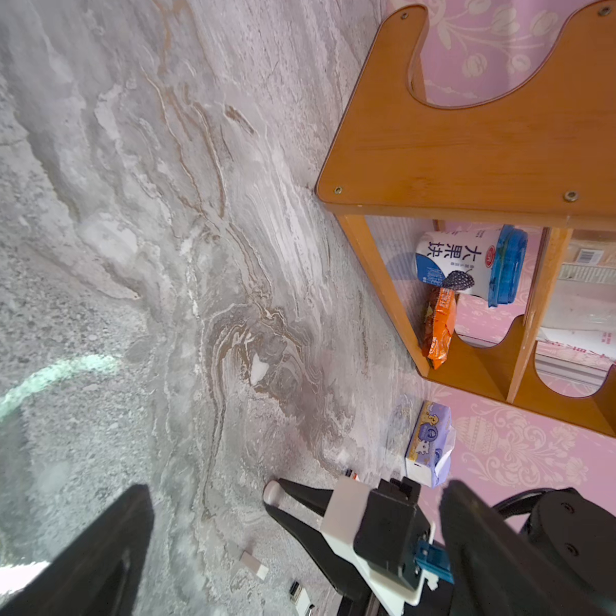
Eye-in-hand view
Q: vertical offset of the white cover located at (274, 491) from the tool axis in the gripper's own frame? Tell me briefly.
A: It's 16.1 cm down.
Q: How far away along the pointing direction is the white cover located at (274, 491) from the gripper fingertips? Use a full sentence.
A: In the gripper's forward direction, the gap from the tips to the white cover located at (274, 491) measures 11.9 cm.
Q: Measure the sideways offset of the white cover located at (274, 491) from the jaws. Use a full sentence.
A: Measured sideways from the fingers, the position of the white cover located at (274, 491) is 1.8 cm to the left.
